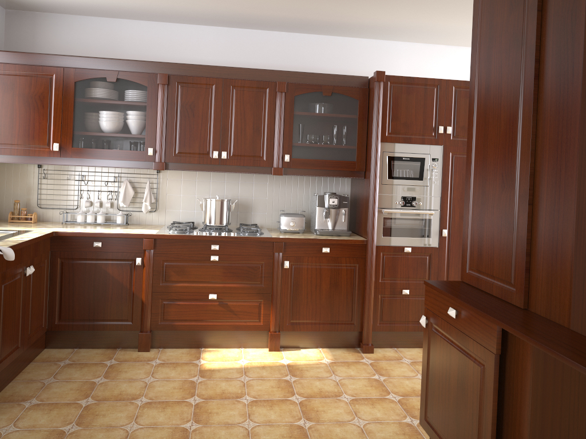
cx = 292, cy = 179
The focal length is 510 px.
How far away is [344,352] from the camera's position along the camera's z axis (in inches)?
143

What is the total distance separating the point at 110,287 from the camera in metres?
3.48

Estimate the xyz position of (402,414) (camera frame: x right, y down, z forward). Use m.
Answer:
(0.58, 1.26, 2.71)

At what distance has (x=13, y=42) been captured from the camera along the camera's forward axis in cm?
392

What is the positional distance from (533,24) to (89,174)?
3330 mm

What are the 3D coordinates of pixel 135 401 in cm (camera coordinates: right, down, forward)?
(-85, 120, 272)

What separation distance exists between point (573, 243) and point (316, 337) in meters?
2.38

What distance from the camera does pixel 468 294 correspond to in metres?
2.09

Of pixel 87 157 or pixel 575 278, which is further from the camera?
pixel 87 157

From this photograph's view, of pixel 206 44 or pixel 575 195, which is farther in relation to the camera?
pixel 206 44

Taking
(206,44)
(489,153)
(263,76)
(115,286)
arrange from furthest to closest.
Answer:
1. (206,44)
2. (263,76)
3. (115,286)
4. (489,153)

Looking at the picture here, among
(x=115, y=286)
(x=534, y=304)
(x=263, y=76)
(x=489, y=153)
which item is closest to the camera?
(x=534, y=304)

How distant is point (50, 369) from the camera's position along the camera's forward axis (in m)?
3.10

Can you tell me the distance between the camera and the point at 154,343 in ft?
11.6

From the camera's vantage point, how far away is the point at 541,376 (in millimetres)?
1624

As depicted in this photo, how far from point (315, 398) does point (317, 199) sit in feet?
4.90

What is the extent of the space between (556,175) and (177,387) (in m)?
2.31

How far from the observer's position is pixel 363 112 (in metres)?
3.82

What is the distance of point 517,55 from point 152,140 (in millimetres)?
2507

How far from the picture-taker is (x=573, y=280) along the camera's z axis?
1.63m

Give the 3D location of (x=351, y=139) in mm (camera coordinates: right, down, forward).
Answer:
(438, -301, 3813)

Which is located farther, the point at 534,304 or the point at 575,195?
the point at 534,304

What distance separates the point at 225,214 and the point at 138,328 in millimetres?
997
